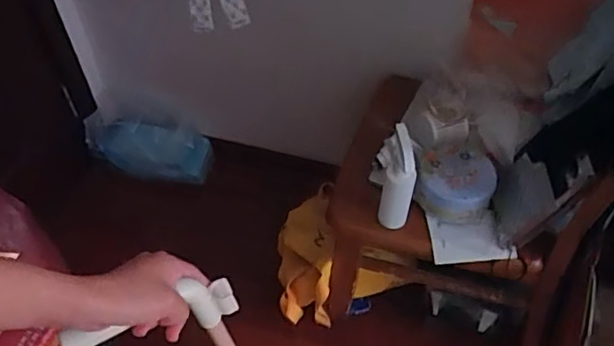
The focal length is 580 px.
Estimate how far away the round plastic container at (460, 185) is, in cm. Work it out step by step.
Edges: (415, 186), (496, 185)
True size ≈ 14.4 cm
Size in pixels = √((496 − 415)² + (186 − 185)²) = 81 px
Distance = focal length × true size ÷ size in pixels = 580 × 14.4 ÷ 81 = 103.1 cm
